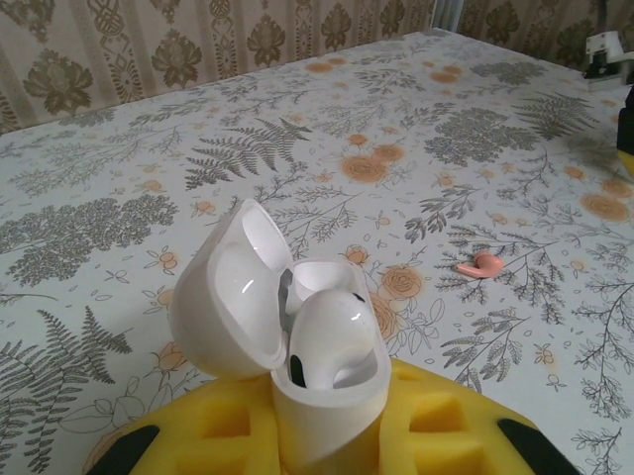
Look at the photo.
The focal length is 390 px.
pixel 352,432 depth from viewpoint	0.06 metres.
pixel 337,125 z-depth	0.44 metres.
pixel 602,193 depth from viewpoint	0.36 metres.
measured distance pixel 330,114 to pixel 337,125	0.03 metres.
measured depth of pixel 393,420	0.06 metres.
